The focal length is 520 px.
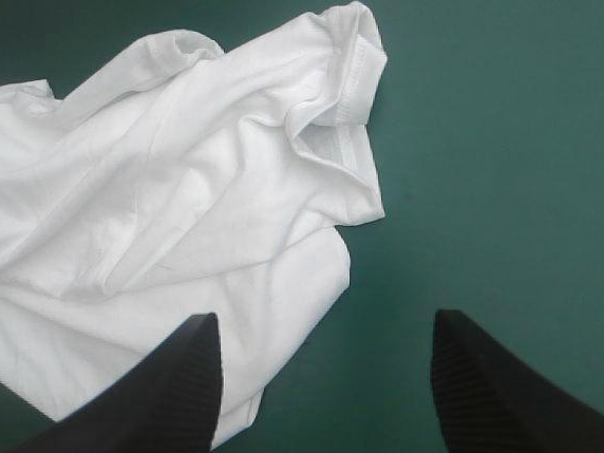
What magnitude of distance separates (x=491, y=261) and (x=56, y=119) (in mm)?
265

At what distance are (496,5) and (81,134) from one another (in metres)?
0.253

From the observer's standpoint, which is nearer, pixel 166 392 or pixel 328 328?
pixel 166 392

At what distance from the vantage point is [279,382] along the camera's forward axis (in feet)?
1.029

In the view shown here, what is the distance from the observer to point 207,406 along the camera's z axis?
11.1 centimetres

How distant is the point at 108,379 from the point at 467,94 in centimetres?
27.2

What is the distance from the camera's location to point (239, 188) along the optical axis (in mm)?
297

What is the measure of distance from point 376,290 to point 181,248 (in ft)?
0.383

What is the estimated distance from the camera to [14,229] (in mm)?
313

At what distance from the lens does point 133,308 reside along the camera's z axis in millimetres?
314

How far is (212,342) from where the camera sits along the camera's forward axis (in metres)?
0.114

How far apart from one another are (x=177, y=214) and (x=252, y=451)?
0.480ft

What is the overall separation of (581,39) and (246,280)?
0.779ft

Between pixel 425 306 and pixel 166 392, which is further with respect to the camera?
pixel 425 306

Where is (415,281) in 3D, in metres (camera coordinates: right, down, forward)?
(0.067, 0.032, 0.307)

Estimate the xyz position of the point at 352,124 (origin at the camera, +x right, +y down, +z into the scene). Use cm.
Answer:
(2.8, -5.6, 28.5)

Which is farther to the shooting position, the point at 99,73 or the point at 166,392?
the point at 99,73

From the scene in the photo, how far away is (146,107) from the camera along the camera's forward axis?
306mm

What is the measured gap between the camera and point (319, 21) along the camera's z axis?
0.283 meters

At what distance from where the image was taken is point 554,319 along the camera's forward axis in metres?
0.300

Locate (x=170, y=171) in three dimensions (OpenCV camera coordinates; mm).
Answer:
(-76, -32, 304)
